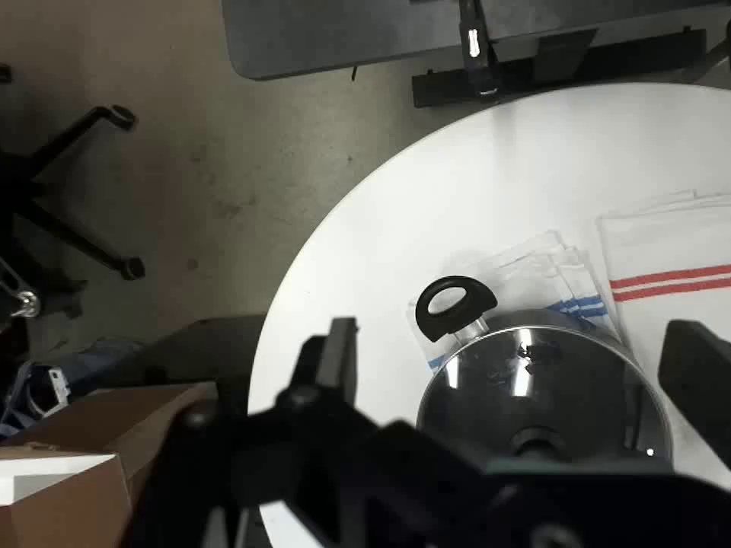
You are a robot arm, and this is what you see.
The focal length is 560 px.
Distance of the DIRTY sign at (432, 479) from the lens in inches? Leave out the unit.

Can't see any DIRTY sign

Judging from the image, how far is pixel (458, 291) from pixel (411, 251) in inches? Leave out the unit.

4.0

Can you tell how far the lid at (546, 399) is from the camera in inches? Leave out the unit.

21.1

